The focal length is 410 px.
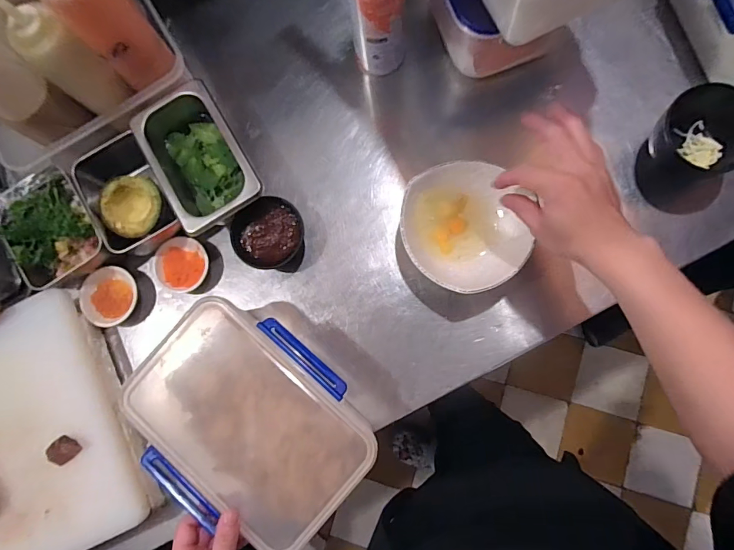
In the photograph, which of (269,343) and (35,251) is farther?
(35,251)

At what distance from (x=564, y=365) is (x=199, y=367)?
3.862 feet

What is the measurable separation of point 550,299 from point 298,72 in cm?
45.2

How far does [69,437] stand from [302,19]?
0.609 metres

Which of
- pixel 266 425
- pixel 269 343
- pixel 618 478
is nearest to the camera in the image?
pixel 269 343

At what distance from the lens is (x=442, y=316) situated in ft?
1.632

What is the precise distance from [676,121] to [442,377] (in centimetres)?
42.1

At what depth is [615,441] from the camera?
1232 mm

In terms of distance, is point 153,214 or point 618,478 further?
point 618,478

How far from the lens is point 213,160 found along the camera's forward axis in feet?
1.780

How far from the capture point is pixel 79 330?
0.514 metres

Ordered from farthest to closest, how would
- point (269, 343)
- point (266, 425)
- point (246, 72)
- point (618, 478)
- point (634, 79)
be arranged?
1. point (618, 478)
2. point (246, 72)
3. point (634, 79)
4. point (266, 425)
5. point (269, 343)

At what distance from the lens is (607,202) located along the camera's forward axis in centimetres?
36.5

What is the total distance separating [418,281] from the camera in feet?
1.667

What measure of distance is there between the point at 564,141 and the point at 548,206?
0.064m

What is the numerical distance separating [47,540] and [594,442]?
137.3 cm

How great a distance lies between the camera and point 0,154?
523 mm

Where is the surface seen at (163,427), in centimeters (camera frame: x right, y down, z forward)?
(-22.7, 17.1, 44.9)

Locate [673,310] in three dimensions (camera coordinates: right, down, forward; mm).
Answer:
(247, 29, 322)

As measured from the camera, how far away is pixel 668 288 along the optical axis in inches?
13.00

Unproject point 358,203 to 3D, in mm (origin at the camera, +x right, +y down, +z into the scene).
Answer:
(-11, -90, 532)

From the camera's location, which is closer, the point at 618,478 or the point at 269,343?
the point at 269,343

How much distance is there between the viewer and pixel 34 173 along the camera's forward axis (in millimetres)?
519
